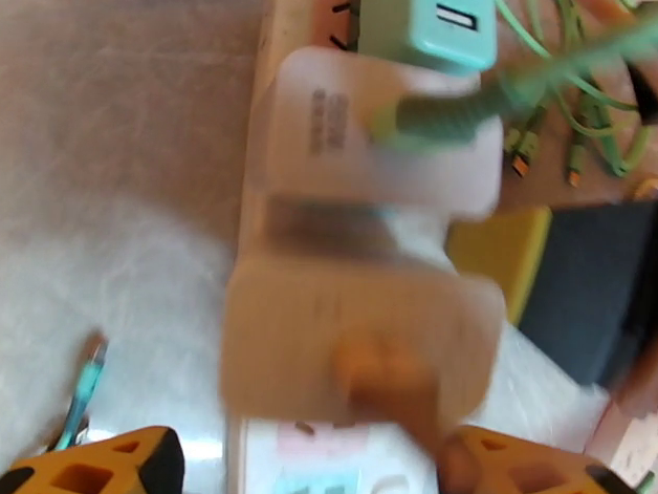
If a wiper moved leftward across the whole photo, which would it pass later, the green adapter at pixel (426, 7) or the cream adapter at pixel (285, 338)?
the cream adapter

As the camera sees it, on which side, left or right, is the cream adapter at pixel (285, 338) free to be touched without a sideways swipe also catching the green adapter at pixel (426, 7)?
left

